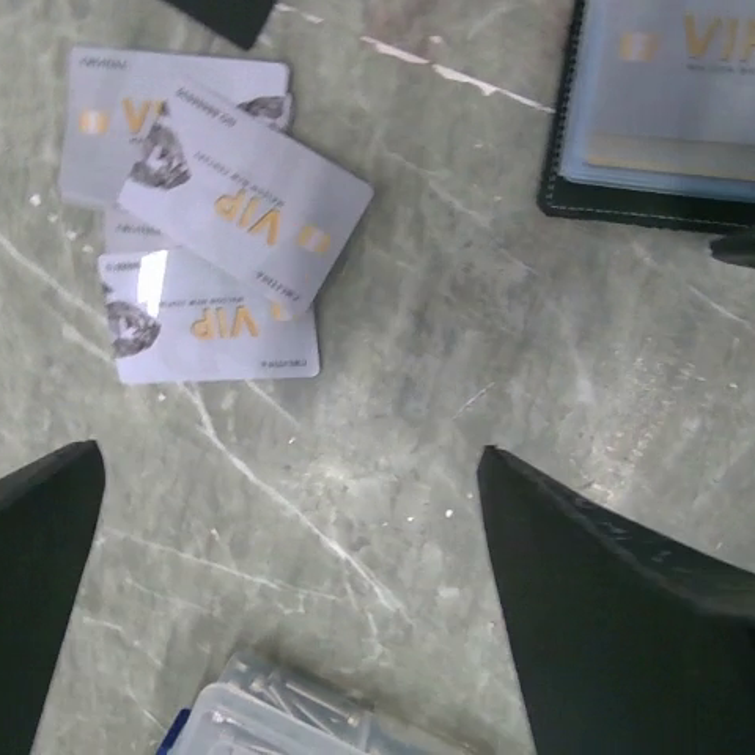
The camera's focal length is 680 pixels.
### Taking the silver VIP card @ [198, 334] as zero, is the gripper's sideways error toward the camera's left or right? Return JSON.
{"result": "right"}

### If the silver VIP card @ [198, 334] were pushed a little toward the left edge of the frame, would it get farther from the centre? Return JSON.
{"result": "yes"}

